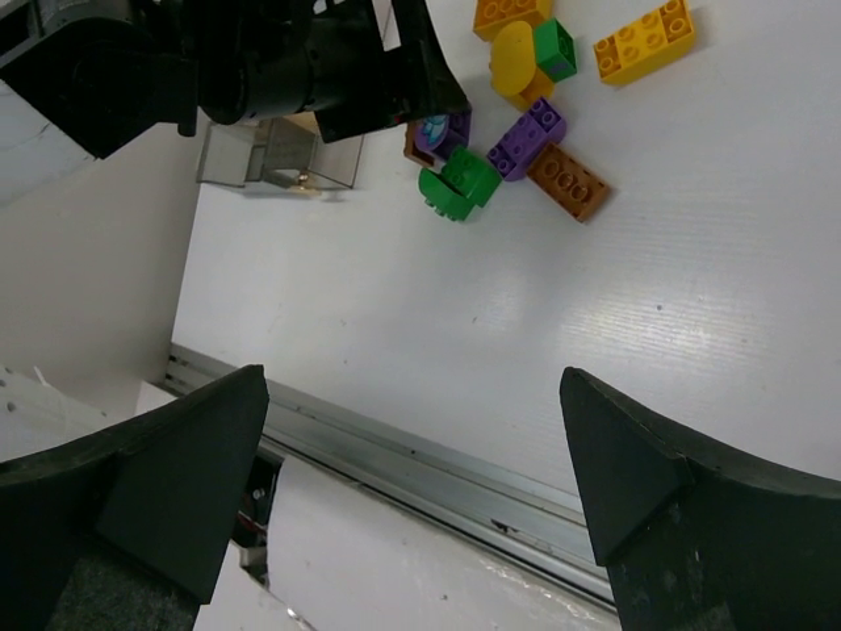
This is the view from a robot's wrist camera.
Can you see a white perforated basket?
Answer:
no
Planning a pinch grasp: is the brown brick at (568, 182) narrower than the 0.6 inches finger gap?
Answer:
no
Guess how far the green brick at (454, 184) is from the lens. Reply in plain English.
Answer:
That's 17.1 inches.
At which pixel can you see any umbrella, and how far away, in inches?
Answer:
I can't see the umbrella here.
Work out how long the purple brick at (526, 136) is. Reply in plain English.
Answer:
Estimated 2.4 inches.
